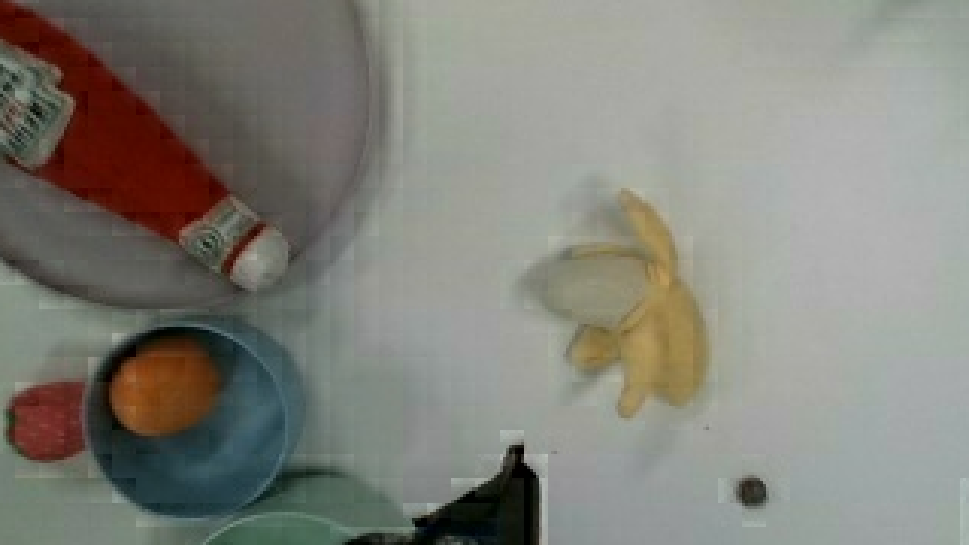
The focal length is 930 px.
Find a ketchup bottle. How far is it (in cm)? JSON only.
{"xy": [77, 131], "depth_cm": 41.3}
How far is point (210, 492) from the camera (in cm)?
48.2
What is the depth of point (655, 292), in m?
0.514
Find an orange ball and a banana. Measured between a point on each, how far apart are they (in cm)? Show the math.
Orange ball: at (165, 389), depth ≈ 44.8 cm
Banana: at (634, 322), depth ≈ 51.3 cm
Offset across the image ≈ 23.2 cm
Depth offset = 51.3 - 44.8 = 6.5 cm
Straight-line distance = √(offset across the image² + depth offset²) = √(23.2² + 6.5²) = 24.1 cm
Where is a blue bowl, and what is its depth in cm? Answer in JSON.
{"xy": [243, 437], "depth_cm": 49.8}
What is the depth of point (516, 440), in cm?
52.8
